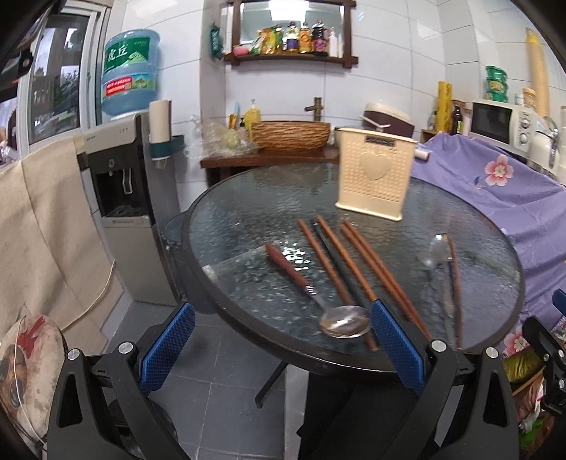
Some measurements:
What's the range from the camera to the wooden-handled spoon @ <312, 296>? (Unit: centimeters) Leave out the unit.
22.0

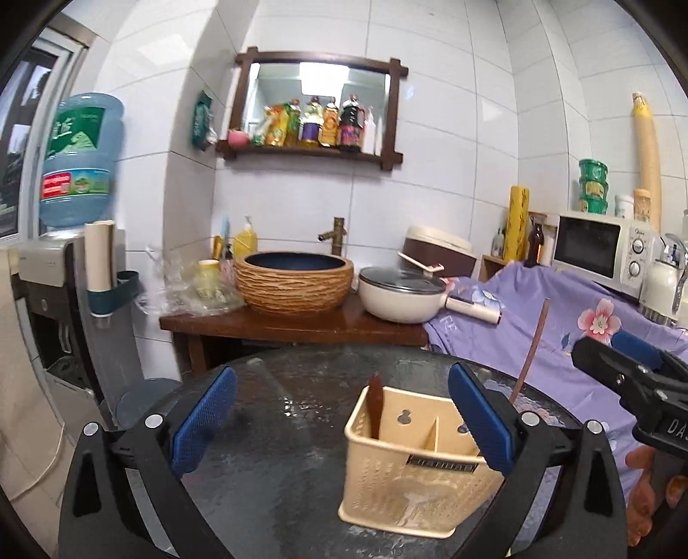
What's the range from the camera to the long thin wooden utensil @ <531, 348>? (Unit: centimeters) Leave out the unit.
19.9

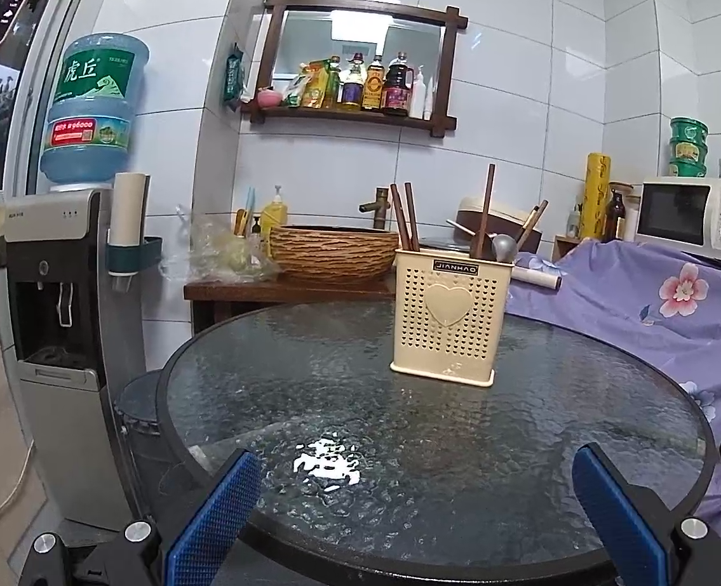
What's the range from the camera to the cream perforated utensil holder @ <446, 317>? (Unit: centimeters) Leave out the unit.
46.1

